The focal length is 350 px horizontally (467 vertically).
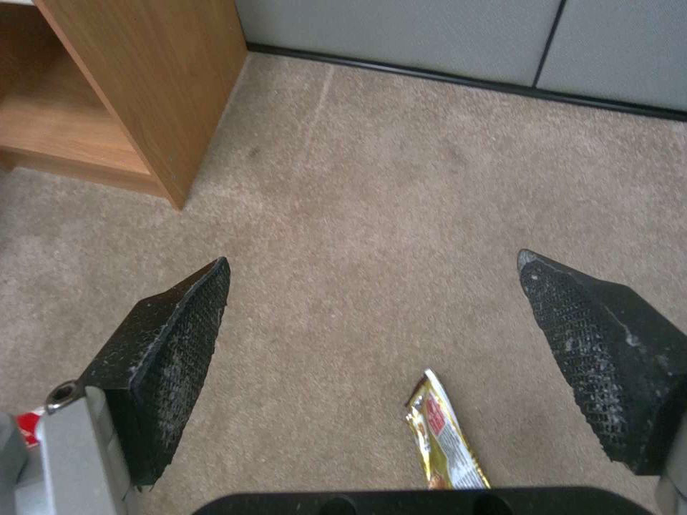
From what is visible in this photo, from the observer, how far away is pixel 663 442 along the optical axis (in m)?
0.075

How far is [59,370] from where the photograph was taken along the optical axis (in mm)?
504

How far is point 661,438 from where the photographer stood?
2.94 inches

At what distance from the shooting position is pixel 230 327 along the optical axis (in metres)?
0.511

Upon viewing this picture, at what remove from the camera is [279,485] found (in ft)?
1.426

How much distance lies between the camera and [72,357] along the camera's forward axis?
509 mm

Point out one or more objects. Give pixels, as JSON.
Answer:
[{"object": "wrapper", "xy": [446, 438]}]

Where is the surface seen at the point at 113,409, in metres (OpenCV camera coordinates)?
(-0.050, 0.025, 0.075)

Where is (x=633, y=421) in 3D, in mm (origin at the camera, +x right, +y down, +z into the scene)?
(66, 28, 78)

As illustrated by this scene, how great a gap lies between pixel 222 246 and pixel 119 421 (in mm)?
507

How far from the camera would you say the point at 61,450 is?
0.063 metres

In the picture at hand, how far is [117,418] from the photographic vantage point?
2.97 inches
